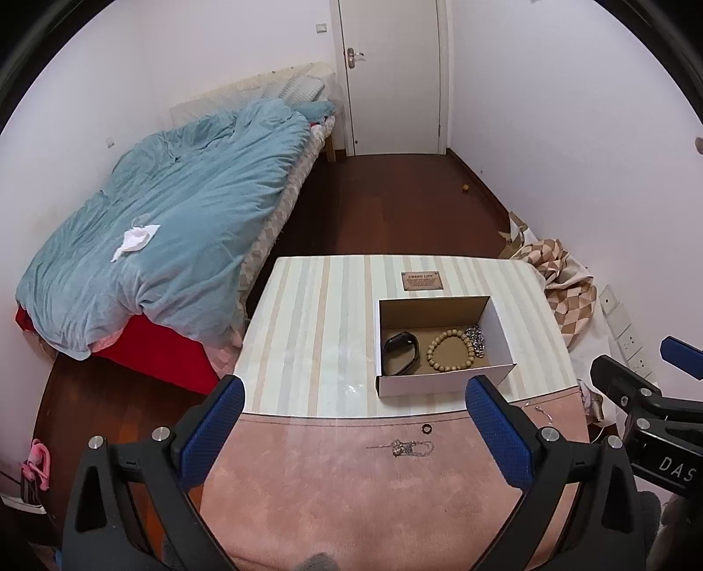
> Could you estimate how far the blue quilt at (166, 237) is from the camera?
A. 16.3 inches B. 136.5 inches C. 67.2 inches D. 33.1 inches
A. 16.3 inches
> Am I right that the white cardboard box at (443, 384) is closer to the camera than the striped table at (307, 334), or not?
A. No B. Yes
B. Yes
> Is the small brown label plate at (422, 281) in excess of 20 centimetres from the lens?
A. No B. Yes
B. Yes
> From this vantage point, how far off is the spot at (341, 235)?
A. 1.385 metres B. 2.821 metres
A. 1.385 metres
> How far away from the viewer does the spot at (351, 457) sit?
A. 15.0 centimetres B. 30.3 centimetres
B. 30.3 centimetres
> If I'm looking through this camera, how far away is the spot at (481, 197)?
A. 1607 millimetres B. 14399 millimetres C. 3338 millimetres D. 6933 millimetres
A. 1607 millimetres
